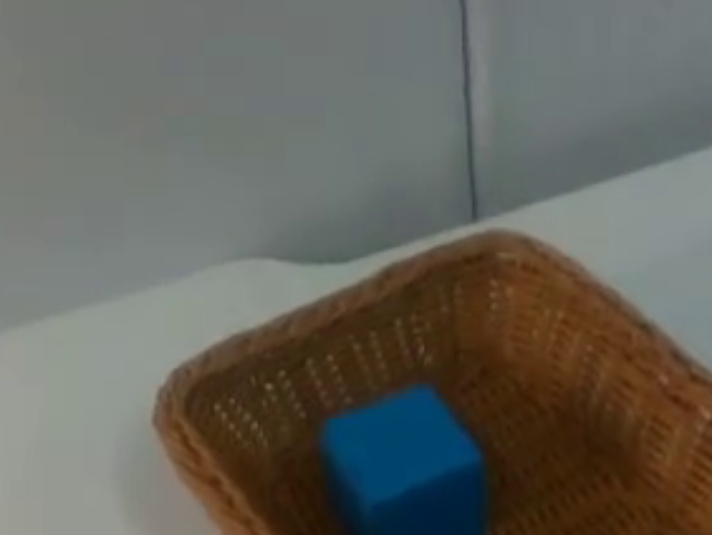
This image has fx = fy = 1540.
- Is the spot at column 299, row 243 further away from the camera than the blue cube at column 405, row 478?
- Yes
- Distance from camera to the spot at column 652, row 122 minus distance to the spot at column 79, row 465: what is it in metres?
- 0.162 m
- What is the direct line distance between the spot at column 332, row 97 and the blue cube at column 405, row 478 in metres?
- 0.243 m
- From this vantage point, how far off is the spot at column 109, row 61 in metres?
- 0.706 m
- I want to know how far the spot at column 79, row 465 is from the spot at column 473, row 31. [metres]
- 0.285 m
- From where this photo was taken, how far away is the spot at column 473, row 31 in metres?
- 0.773 m
- Range to the spot at column 332, row 97 in metres?
- 0.763 m
- Give me the depth of the spot at column 637, row 13. [metres]
- 0.806 m
